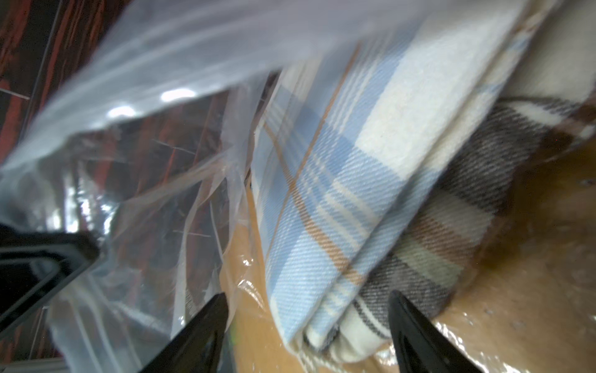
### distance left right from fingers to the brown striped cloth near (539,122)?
right: 10.3 centimeters

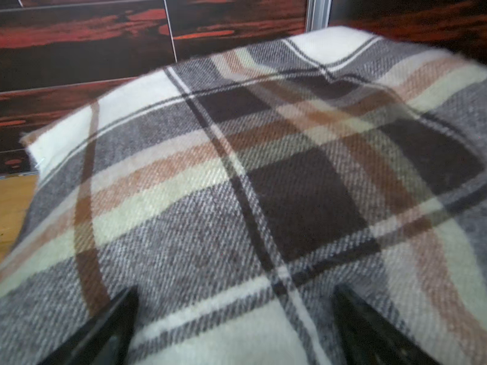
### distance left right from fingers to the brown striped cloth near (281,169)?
right: 3.0 centimeters

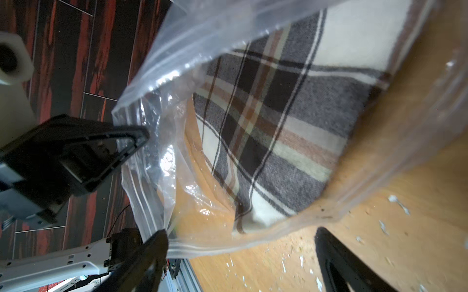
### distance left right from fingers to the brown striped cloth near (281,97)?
right: 5.2 centimeters

